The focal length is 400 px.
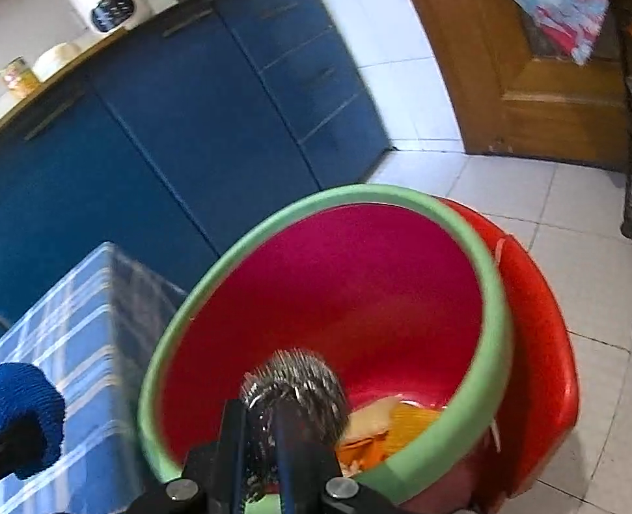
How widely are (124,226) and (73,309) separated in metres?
0.470

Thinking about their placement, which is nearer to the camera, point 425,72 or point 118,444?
point 118,444

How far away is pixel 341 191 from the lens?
1.029ft

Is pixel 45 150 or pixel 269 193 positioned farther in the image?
pixel 269 193

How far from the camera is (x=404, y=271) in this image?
12.80 inches

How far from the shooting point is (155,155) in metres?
0.821

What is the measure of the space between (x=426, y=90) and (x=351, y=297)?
41.23 inches

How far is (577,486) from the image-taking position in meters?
0.468

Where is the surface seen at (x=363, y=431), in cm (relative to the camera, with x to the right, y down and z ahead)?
(5.2, 17.5, 37.8)

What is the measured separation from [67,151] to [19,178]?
11.3cm

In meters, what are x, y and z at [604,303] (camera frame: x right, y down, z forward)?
(0.616, 0.071, 0.679)

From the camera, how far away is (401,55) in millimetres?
1127

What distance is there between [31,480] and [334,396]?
24.3 centimetres

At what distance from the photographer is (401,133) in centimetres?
136.8

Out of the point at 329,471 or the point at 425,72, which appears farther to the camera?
the point at 425,72

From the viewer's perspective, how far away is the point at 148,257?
2.765 feet

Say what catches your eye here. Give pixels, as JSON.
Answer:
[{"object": "steel wool scourer", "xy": [296, 393]}]

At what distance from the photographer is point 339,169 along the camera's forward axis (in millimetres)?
1256
